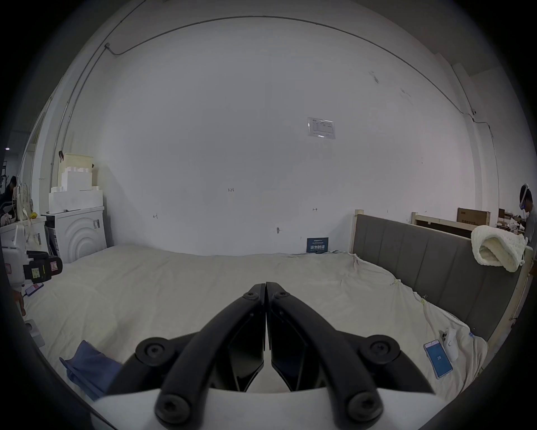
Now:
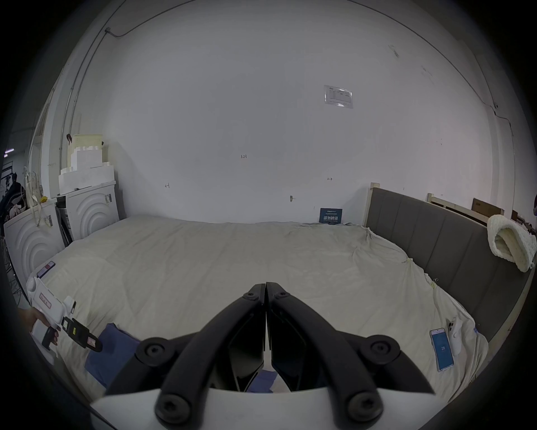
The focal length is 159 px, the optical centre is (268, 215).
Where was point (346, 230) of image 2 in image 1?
[333, 258]
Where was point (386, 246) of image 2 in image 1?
[374, 270]
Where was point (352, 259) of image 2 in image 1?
[340, 286]
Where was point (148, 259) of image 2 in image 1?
[139, 292]
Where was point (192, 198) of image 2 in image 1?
[180, 230]
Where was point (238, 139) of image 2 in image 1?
[226, 173]
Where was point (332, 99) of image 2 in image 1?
[315, 131]
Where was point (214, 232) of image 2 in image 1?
[203, 265]
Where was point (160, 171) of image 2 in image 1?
[148, 201]
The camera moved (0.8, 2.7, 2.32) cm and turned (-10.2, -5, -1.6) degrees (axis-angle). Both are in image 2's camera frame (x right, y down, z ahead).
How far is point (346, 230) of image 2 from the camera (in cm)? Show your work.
In image 1: (333, 258)
Lens distortion: too large to triangulate
Depth ≈ 94.1 cm
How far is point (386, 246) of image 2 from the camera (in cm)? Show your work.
In image 1: (374, 270)
Lens distortion: too large to triangulate
Depth ≈ 67.1 cm
